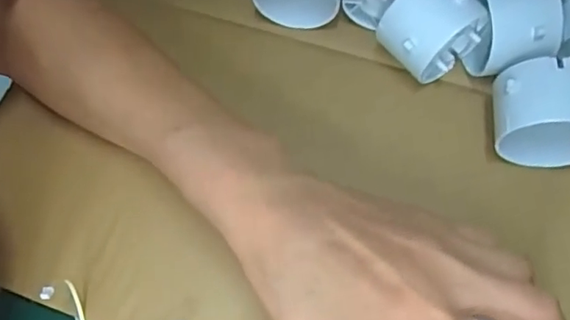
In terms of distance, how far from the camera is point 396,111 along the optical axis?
30.6 cm

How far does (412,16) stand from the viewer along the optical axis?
0.277 m

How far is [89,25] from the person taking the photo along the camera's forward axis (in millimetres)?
269

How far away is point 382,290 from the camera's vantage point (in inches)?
7.71

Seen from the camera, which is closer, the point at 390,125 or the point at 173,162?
the point at 173,162

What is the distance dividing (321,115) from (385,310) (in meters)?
0.140

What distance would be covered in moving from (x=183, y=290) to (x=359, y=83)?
14.8 centimetres

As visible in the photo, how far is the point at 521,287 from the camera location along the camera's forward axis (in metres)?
0.205

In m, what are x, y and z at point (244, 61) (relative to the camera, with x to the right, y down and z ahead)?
(-0.024, -0.058, 0.320)

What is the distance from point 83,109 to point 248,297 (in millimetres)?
121

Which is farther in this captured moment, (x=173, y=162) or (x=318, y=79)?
(x=318, y=79)

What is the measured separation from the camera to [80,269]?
0.278 metres

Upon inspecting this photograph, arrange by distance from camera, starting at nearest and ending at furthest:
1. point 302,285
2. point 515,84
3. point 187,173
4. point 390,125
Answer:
point 302,285 → point 187,173 → point 515,84 → point 390,125

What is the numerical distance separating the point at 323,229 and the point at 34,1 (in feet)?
0.574

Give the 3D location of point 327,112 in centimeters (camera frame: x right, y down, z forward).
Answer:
(2.4, -2.7, 31.0)

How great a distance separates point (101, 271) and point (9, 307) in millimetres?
50

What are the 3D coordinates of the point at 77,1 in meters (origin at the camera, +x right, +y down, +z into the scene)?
(-0.105, -0.080, 0.271)

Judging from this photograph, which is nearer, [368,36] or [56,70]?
[56,70]

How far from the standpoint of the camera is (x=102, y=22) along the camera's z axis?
0.272 metres

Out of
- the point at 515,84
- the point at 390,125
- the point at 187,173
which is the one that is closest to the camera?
the point at 187,173

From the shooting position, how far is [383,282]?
0.198 metres

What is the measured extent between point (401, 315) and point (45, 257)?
185 mm

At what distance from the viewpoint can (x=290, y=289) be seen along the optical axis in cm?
20.6
